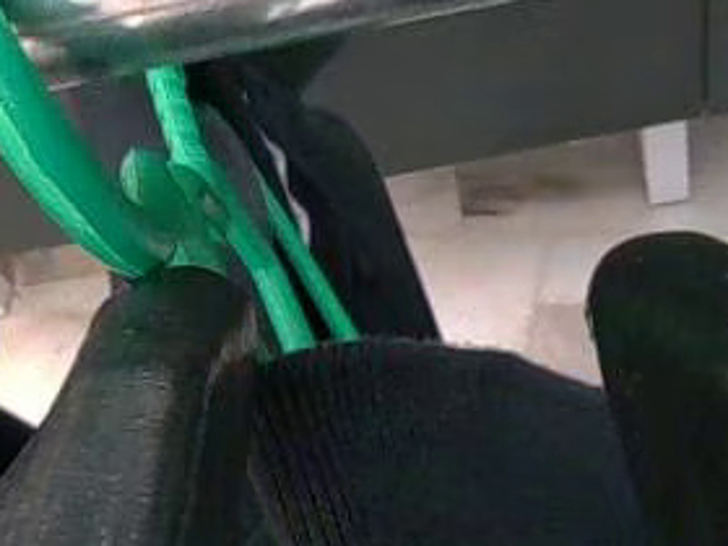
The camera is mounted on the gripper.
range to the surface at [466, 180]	111.8 cm.
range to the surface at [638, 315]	9.3 cm.
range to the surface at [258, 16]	9.9 cm.
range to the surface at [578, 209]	106.3 cm.
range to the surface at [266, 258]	13.6 cm.
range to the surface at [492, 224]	108.0 cm.
